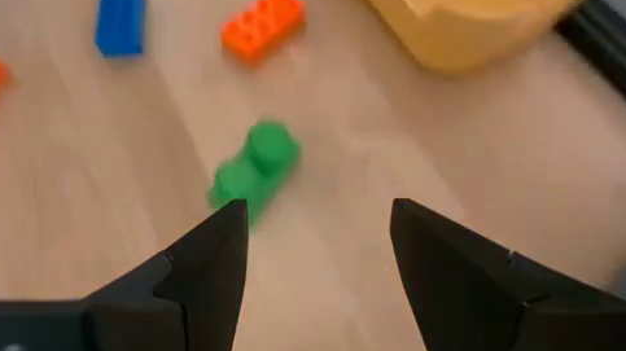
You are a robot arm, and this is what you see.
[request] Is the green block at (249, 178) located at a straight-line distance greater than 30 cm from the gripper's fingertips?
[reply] no
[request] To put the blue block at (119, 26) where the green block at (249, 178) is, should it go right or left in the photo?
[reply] right
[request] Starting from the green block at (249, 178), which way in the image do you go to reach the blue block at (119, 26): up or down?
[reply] up
